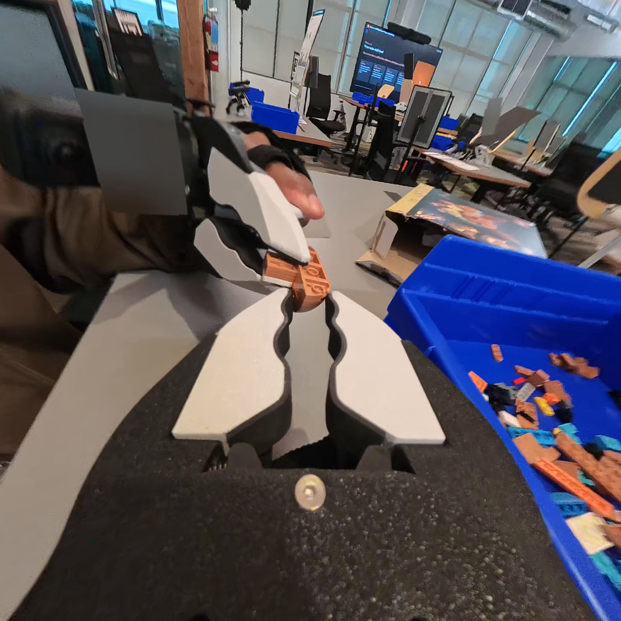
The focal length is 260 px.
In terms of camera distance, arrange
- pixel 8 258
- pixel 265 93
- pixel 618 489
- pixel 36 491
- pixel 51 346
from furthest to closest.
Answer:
1. pixel 265 93
2. pixel 51 346
3. pixel 8 258
4. pixel 618 489
5. pixel 36 491

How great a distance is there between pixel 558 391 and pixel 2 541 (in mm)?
424

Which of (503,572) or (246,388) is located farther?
(246,388)

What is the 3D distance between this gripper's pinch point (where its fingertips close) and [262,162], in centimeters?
9.2

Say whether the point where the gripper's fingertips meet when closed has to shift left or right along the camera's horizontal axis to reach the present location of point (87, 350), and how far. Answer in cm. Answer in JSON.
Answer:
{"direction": "left", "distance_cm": 20.0}

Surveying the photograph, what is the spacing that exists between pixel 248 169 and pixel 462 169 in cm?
244.2

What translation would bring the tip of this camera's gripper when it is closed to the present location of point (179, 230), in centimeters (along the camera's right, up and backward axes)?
(-14.0, 7.7, -13.5)

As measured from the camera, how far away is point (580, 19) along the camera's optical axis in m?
4.87

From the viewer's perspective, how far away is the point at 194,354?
0.281 ft

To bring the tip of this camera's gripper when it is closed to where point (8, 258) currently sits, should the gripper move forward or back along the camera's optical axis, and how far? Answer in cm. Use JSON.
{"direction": "forward", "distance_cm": 10.1}

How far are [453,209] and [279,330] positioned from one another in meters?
0.55

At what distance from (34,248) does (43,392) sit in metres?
0.17

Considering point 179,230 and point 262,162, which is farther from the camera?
point 179,230

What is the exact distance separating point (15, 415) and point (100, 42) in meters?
1.98

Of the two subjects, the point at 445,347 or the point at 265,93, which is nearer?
the point at 445,347

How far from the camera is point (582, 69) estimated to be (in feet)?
16.32

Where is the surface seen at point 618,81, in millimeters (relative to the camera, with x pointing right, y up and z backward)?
(5492, 4080, -4645)

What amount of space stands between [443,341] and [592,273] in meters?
0.19

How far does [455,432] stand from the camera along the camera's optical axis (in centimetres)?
6.5

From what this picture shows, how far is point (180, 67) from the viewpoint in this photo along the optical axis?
3284mm

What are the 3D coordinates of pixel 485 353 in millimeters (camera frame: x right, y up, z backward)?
(186, -45, -277)

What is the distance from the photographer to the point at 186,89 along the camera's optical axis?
2.32 meters

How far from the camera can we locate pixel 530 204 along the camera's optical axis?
11.728 ft

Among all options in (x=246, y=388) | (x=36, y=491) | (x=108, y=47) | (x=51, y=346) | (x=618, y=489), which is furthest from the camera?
(x=108, y=47)

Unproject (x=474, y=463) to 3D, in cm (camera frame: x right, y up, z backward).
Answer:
(3.7, -3.5, -5.9)

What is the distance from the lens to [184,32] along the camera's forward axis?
209.1 cm

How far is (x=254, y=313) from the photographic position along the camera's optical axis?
107mm
